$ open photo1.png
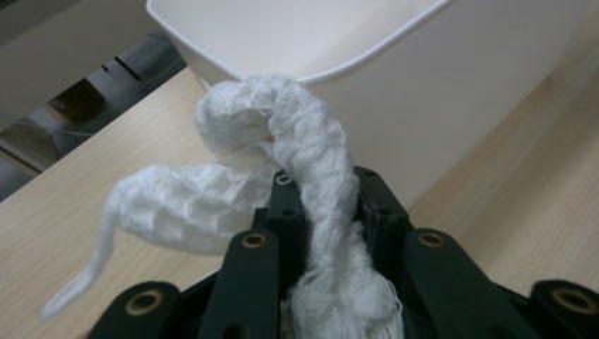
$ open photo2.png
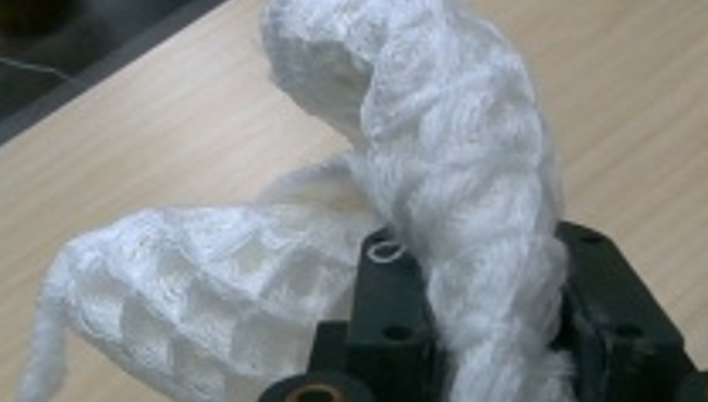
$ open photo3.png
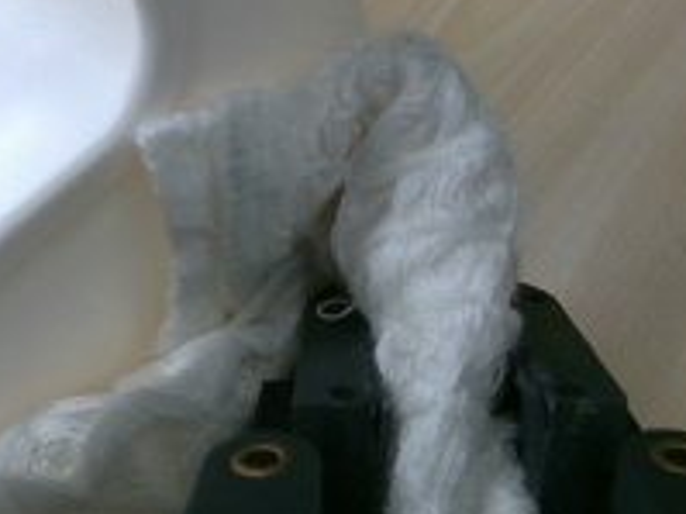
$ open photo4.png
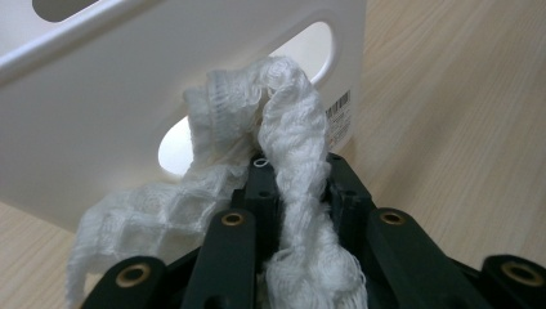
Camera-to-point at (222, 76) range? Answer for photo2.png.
roughly 378 mm

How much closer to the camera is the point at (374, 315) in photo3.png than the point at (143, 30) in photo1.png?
1281 mm

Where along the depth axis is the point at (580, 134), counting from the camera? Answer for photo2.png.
roughly 275 mm

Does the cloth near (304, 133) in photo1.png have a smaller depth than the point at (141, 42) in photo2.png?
yep

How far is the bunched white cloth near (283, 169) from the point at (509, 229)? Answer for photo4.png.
roughly 144 mm

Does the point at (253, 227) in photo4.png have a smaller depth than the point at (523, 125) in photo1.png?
yep

